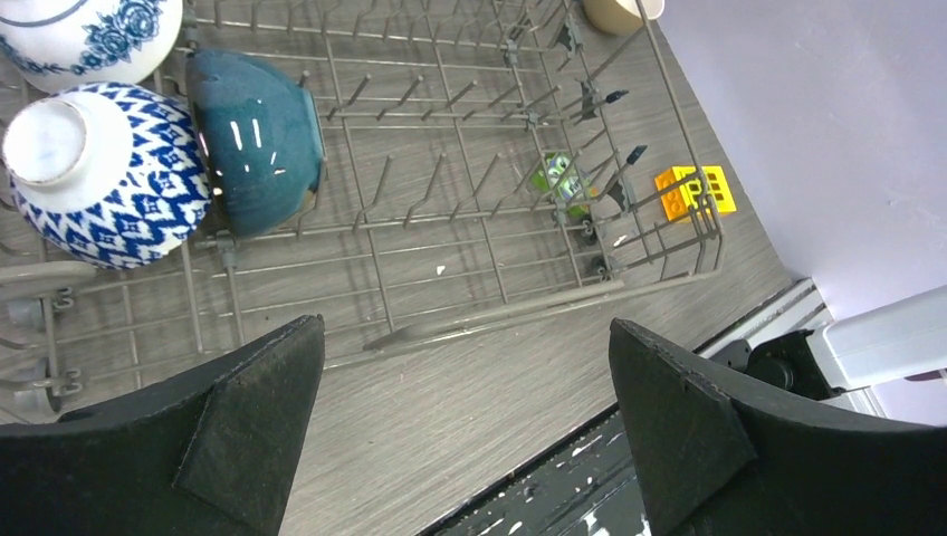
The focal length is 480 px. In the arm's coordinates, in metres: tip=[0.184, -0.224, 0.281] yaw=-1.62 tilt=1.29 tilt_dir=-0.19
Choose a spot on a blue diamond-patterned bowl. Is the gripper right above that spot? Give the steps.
Blue diamond-patterned bowl: at (112, 184)
Where the gripper would land: (316, 410)
Error right in the picture: about -0.138 m
Error up in the picture: about 0.098 m
Picture right, in the arm's axes = (cos(yaw), sin(yaw)) = (cos(-1.62), sin(-1.62)) = (-0.049, -0.999)
Picture up, in the arm's axes = (-sin(yaw), cos(yaw)) = (0.999, -0.049)
Move = error right * picture right + error up * picture up = -0.138 * (-0.049, -0.999) + 0.098 * (0.999, -0.049) = (0.105, 0.133) m
Goal = tip + move = (0.184, -0.224) + (0.105, 0.133) = (0.289, -0.091) m
Distance to move = sqrt(0.105^2 + 0.133^2) = 0.169 m
Lined up (within 0.02 m)? 0.169 >= 0.02, so no
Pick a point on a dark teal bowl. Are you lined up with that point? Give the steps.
Dark teal bowl: at (258, 140)
Where the gripper would land: (316, 410)
Error right in the picture: about -0.073 m
Error up in the picture: about 0.133 m
Picture right, in the arm's axes = (cos(yaw), sin(yaw)) = (cos(-1.62), sin(-1.62)) = (-0.049, -0.999)
Picture up, in the arm's axes = (-sin(yaw), cos(yaw)) = (0.999, -0.049)
Move = error right * picture right + error up * picture up = -0.073 * (-0.049, -0.999) + 0.133 * (0.999, -0.049) = (0.136, 0.066) m
Goal = tip + move = (0.184, -0.224) + (0.136, 0.066) = (0.320, -0.158) m
Distance to move = sqrt(0.136^2 + 0.066^2) = 0.151 m
Lined up (within 0.02 m)? 0.151 >= 0.02, so no
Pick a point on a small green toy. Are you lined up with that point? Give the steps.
Small green toy: at (563, 178)
Where the gripper would land: (316, 410)
Error right in the picture: about 0.209 m
Error up in the picture: about 0.236 m
Picture right, in the arm's axes = (cos(yaw), sin(yaw)) = (cos(-1.62), sin(-1.62)) = (-0.049, -0.999)
Picture up, in the arm's axes = (-sin(yaw), cos(yaw)) = (0.999, -0.049)
Move = error right * picture right + error up * picture up = 0.209 * (-0.049, -0.999) + 0.236 * (0.999, -0.049) = (0.226, -0.220) m
Goal = tip + move = (0.184, -0.224) + (0.226, -0.220) = (0.410, -0.444) m
Distance to move = sqrt(0.226^2 + (-0.220)^2) = 0.315 m
Lined up (within 0.02 m)? 0.315 >= 0.02, so no
